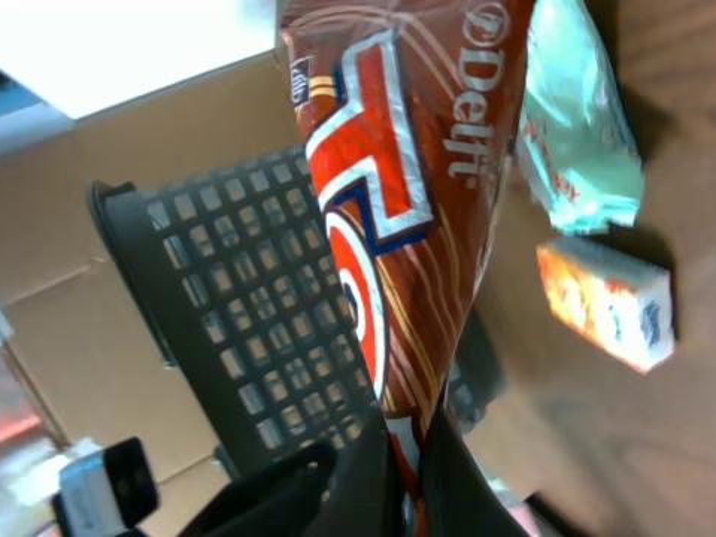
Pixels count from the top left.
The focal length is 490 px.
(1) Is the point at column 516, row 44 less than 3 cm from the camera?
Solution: No.
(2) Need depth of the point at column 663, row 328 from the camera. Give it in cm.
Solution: 22.6
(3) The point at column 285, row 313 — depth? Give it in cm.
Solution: 44.7
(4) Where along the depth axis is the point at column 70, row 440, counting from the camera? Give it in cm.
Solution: 84.7
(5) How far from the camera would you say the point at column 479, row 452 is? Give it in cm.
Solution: 78.6
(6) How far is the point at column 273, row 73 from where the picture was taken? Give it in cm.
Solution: 86.3
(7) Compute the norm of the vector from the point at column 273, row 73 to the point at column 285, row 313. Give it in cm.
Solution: 57.3
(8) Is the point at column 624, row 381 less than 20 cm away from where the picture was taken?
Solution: No.
